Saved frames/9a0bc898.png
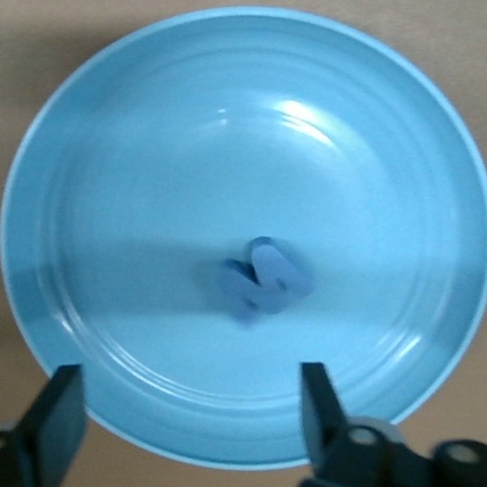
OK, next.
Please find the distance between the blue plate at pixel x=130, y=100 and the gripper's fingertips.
~10.8cm
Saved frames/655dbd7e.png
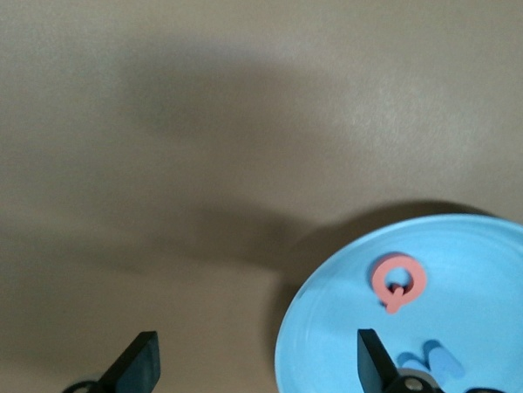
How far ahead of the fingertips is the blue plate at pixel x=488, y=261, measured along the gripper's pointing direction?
~4.1cm
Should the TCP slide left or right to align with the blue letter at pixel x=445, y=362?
Right
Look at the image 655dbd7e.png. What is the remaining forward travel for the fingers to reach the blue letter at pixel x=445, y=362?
~5.0cm
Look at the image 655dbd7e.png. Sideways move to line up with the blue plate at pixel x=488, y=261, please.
13.7cm to the right
